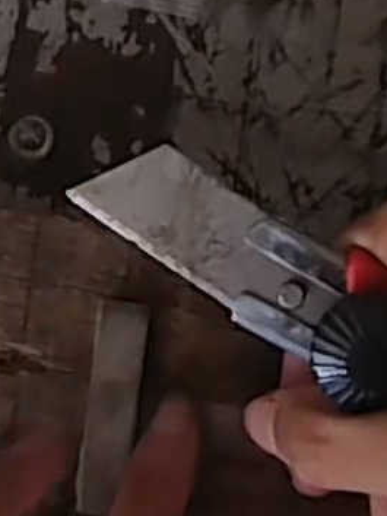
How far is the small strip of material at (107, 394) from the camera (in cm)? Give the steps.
Endpoints: (125, 300), (97, 515)
Actual span ≈ 4.4 cm
Span in the image = sqrt((125 - 97)^2 + (515 - 300)^2) = 217 px
Focal length ≈ 1020 px
Distance from the camera = focal length * actual span / span in the image = 1020 * 4.4 / 217 = 20.7 cm
